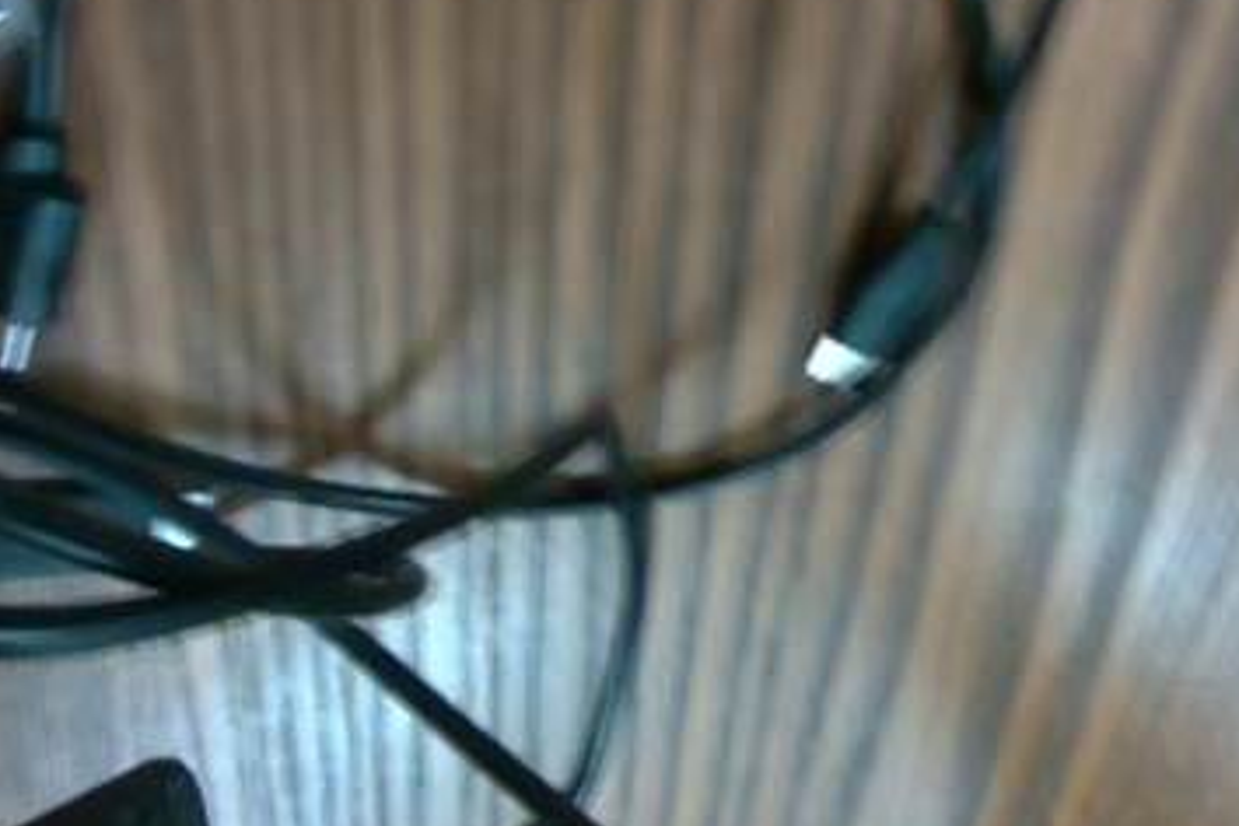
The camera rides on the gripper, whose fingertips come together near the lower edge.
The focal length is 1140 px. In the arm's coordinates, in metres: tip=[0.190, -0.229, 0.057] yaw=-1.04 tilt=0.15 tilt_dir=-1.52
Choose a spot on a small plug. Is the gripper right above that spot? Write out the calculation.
Small plug: at (15, 236)
Spot straight below the gripper: (698, 419)
Offset right in the image ≈ -0.079 m
Offset up in the image ≈ 0.030 m
Image right, in the arm's axes = (cos(yaw), sin(yaw)) = (cos(-1.04), sin(-1.04)) = (0.506, -0.862)
Image up, in the arm's axes = (-sin(yaw), cos(yaw)) = (0.862, 0.506)
Move = offset right · image right + offset up · image up = -0.079 · (0.506, -0.862) + 0.030 · (0.862, 0.506) = (-0.014, 0.083) m
New position = tip + move = (0.190, -0.229) + (-0.014, 0.083) = (0.176, -0.146) m
Length of the move = √((-0.014)² + 0.083²) = 0.084 m
Lined up (within 0.02 m)? 0.084 ≥ 0.02, so no
